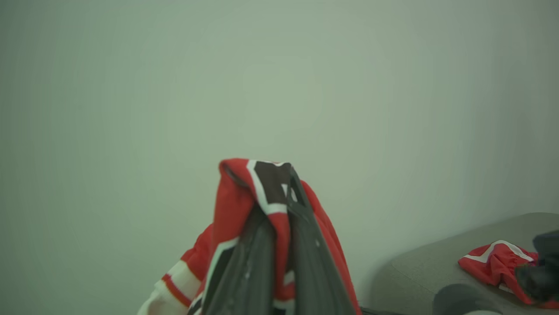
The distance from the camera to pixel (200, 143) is 20 inches.
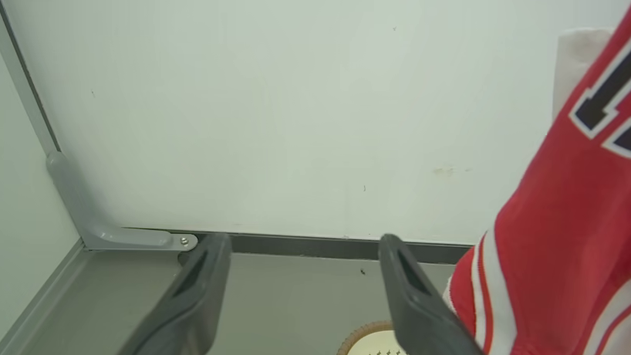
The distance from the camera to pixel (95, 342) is 21 inches.
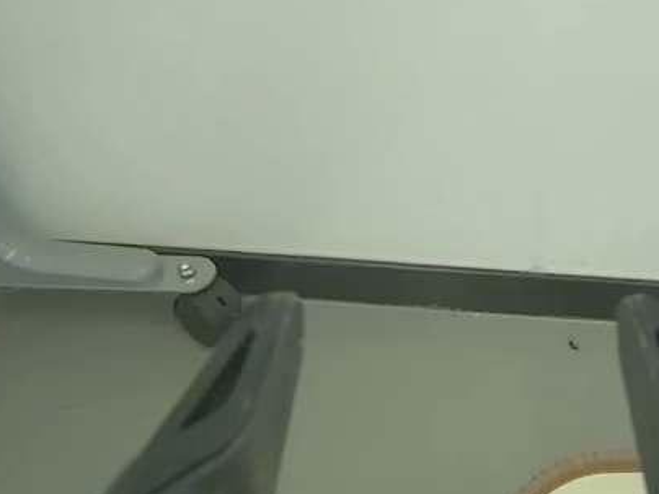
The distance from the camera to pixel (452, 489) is 22 inches.
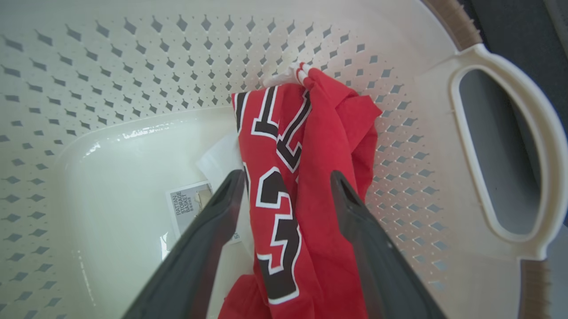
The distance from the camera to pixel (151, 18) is 4 inches.
